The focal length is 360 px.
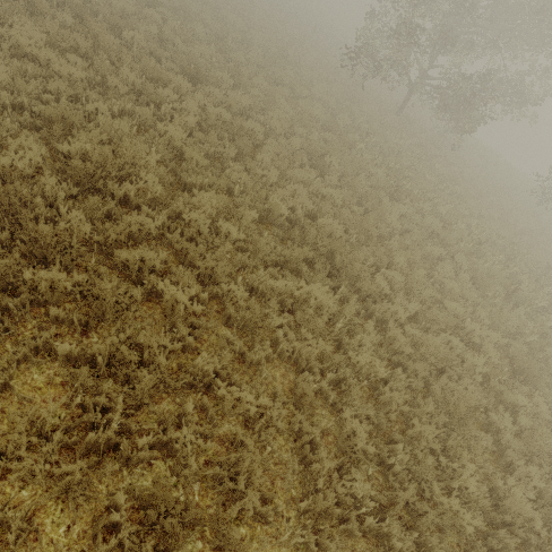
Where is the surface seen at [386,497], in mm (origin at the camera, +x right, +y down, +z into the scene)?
(1434, 2865, 4540)

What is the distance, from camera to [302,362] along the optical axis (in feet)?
17.6

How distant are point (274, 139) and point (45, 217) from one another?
703 cm

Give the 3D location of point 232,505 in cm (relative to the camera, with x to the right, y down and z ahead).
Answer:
(-43, 229, 357)

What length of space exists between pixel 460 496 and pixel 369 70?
62.4 ft

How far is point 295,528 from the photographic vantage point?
379 centimetres

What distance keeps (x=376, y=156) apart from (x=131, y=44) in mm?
8578

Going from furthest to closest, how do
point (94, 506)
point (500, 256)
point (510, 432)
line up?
point (500, 256) > point (510, 432) > point (94, 506)

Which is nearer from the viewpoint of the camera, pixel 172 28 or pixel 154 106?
pixel 154 106

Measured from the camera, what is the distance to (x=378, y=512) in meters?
4.47

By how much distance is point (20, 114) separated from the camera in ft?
22.2

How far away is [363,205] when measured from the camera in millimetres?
10582

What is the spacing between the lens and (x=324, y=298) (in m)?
6.07

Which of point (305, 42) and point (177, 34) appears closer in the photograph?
point (177, 34)

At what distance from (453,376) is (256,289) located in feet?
13.7

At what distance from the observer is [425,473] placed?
4.86 m

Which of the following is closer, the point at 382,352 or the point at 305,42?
the point at 382,352

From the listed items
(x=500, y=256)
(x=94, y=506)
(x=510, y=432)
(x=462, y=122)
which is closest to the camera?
(x=94, y=506)

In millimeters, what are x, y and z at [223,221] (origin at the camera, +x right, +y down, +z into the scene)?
(-911, -959, 6462)

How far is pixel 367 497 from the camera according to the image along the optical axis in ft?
13.7

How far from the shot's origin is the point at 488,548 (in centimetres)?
468

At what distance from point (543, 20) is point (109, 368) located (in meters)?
22.6

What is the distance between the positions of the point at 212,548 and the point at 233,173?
21.7 feet
